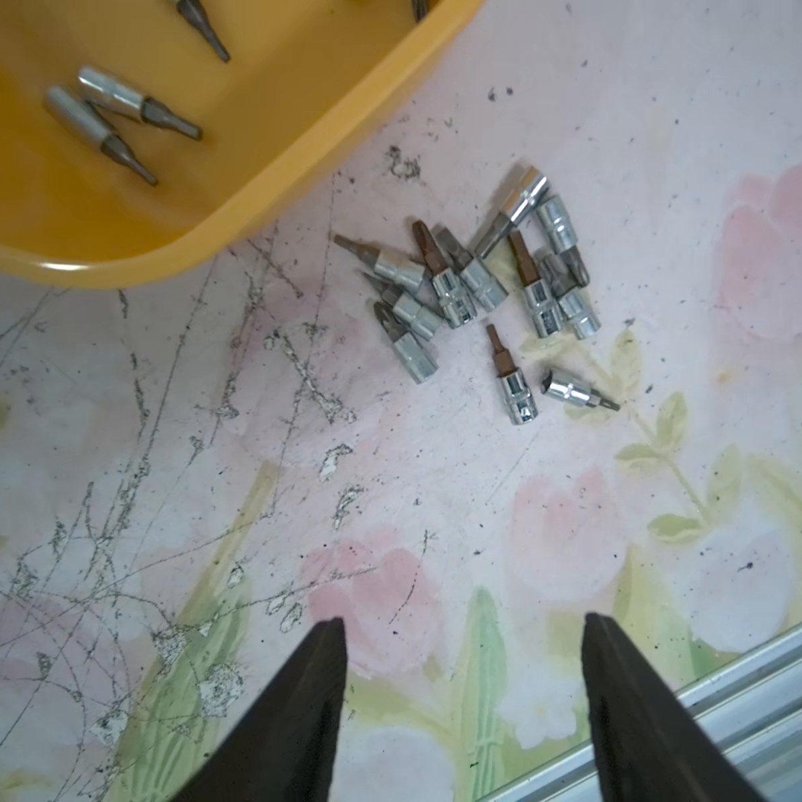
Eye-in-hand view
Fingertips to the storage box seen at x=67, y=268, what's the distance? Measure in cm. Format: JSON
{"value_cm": 11.6}

